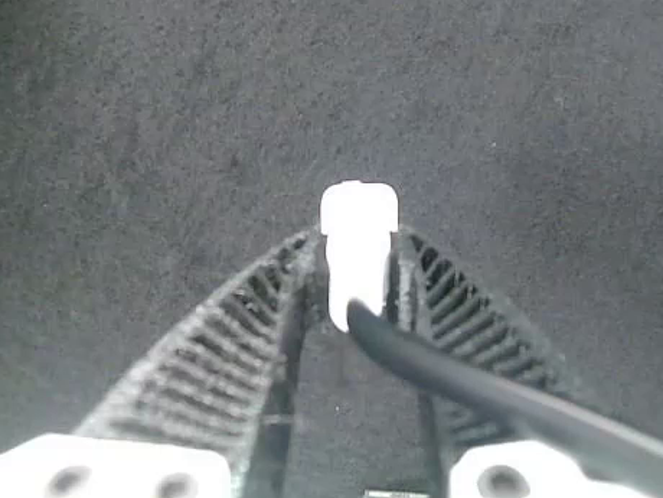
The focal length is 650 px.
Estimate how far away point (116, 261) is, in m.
0.210
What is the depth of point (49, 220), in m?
0.209
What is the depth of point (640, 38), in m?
0.222
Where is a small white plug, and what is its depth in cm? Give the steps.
Pixel: (359, 210)
Endpoints: (326, 256), (389, 256)
Span in pixels = 389 − 326 = 63 px
True span ≈ 1.2 cm
Distance from the camera = focal length × true span ÷ span in pixels = 650 × 1.2 ÷ 63 = 12.4 cm
